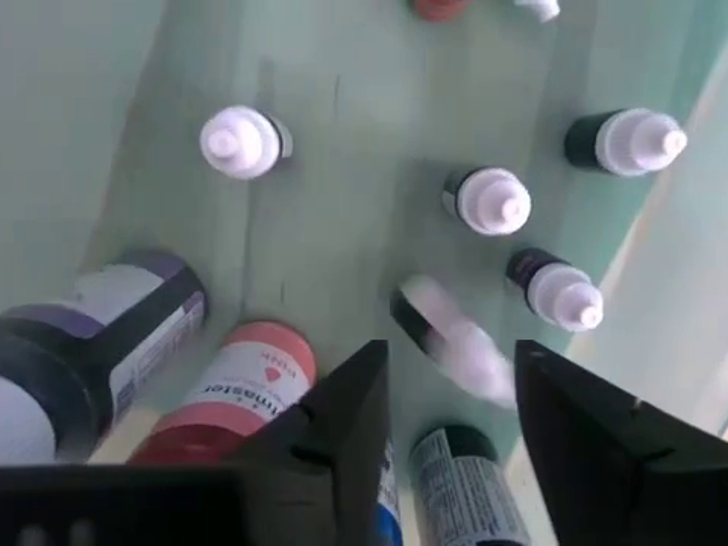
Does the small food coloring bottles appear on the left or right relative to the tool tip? Right.
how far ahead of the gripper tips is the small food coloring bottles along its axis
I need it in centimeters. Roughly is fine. 3 cm.
